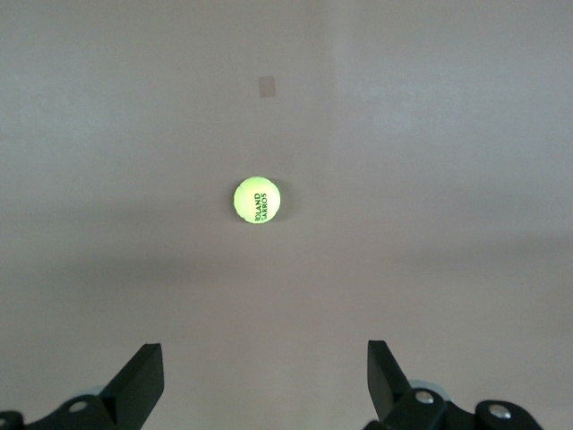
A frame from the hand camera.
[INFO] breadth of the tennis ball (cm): 7
